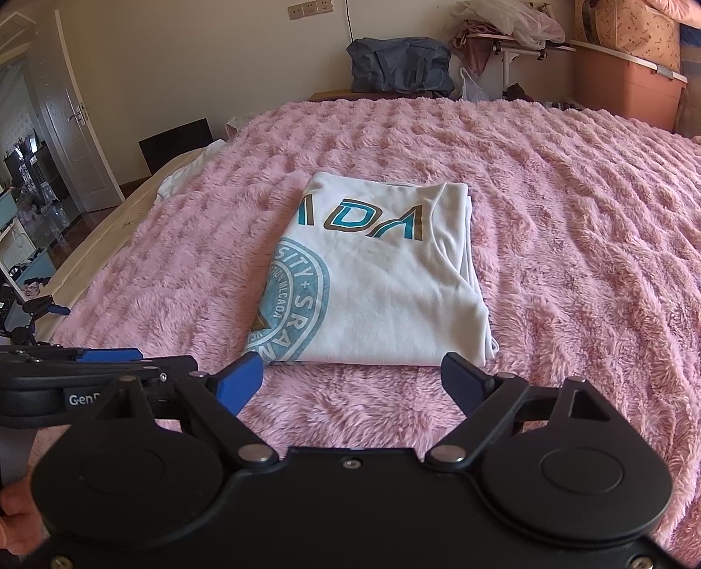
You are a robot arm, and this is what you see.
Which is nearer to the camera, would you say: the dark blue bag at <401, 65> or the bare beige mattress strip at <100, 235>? the bare beige mattress strip
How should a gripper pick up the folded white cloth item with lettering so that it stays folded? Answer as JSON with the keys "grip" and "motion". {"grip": "pinch all the layers together at one edge", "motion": "lift slowly and keep it level"}
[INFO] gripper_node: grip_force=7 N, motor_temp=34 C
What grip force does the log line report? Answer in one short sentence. The log line reports a grip force of 7 N.
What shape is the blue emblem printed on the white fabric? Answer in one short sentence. The blue emblem is round, with part of it hidden by the fold.
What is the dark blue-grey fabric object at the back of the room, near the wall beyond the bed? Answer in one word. Bag
